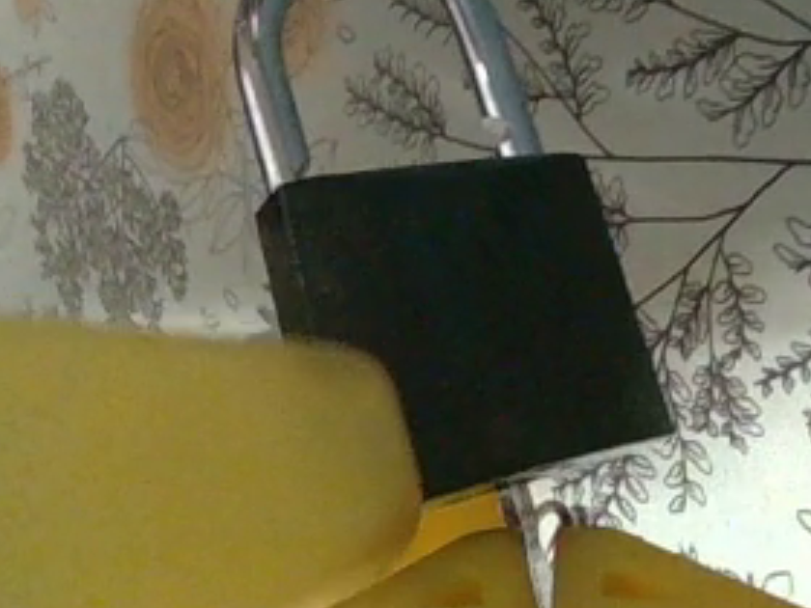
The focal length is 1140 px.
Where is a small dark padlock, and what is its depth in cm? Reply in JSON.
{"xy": [473, 276], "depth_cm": 9.4}
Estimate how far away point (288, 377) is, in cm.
8.1
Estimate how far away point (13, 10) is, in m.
0.287
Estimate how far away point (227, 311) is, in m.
0.224
